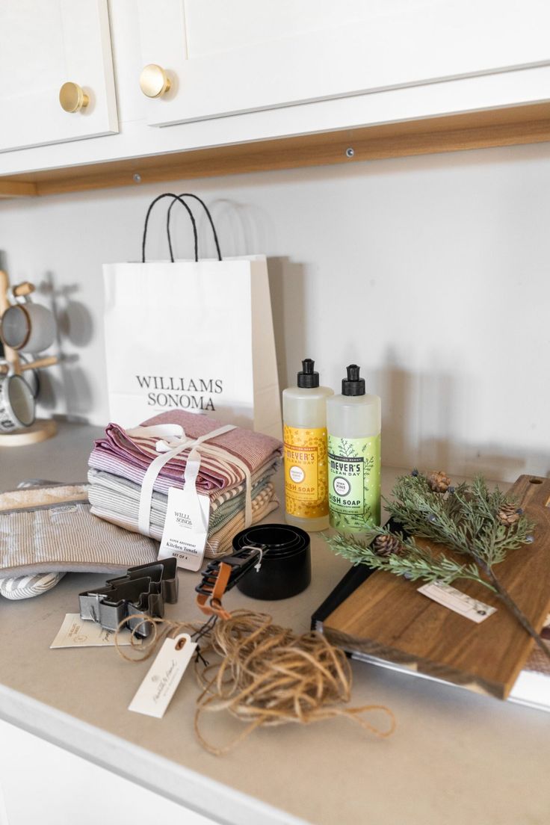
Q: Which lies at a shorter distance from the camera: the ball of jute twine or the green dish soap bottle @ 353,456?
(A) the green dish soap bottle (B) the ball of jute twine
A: (B)
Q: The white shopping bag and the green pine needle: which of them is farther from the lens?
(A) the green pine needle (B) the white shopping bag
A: (B)
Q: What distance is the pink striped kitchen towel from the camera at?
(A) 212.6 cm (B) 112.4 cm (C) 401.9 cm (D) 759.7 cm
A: (B)
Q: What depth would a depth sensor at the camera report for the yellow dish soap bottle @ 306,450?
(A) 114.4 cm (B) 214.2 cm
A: (A)
